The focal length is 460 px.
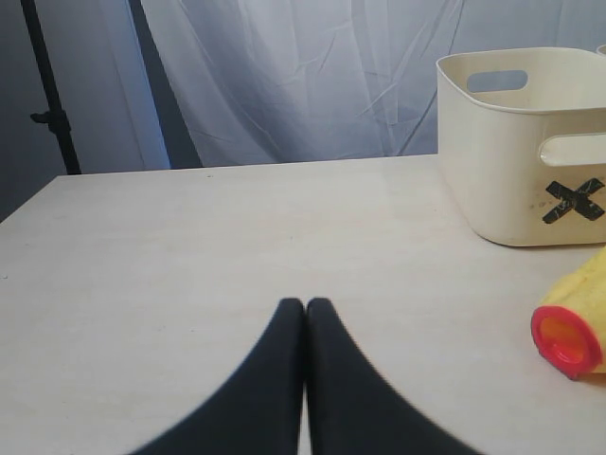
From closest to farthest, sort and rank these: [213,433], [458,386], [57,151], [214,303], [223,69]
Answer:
[213,433], [458,386], [214,303], [223,69], [57,151]

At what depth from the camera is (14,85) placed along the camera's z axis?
929 mm

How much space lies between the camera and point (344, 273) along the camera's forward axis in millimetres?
450

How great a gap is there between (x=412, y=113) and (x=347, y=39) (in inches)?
6.54

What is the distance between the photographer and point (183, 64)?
2.944 feet

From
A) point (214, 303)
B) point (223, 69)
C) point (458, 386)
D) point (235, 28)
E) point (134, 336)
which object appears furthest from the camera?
point (223, 69)

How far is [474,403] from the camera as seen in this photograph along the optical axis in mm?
317

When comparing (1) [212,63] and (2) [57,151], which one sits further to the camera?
(2) [57,151]

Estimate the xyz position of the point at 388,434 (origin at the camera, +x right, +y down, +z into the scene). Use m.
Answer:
(0.012, 0.030, 0.063)

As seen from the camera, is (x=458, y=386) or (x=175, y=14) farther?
(x=175, y=14)

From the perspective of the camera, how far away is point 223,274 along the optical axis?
18.31 inches

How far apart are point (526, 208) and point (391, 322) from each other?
0.17m

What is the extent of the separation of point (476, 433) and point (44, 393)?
30.9 centimetres

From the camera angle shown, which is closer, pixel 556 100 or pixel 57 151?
pixel 556 100

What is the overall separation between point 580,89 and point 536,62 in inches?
2.59

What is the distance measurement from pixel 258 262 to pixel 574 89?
16.93 inches

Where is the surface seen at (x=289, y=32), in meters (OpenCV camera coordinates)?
(-0.021, -0.284, 0.768)

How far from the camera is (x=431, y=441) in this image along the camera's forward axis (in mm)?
61

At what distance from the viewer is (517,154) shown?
1.336 ft

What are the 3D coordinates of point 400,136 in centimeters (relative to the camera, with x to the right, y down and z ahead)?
(17.3, -12.4, 82.4)

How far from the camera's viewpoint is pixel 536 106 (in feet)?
2.01

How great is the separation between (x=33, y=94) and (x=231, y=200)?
584 millimetres

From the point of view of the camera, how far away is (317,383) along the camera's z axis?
8.0cm
